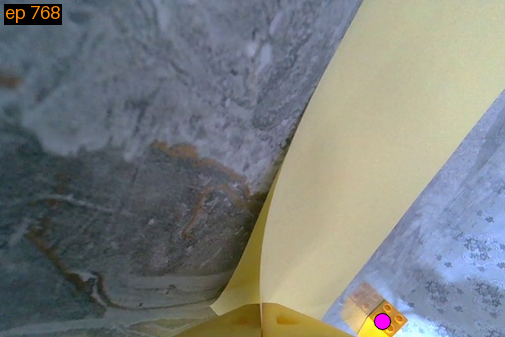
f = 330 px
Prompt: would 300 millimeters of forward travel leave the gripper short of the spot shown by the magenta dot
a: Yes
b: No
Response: b

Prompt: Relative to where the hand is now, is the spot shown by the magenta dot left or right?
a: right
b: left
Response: a

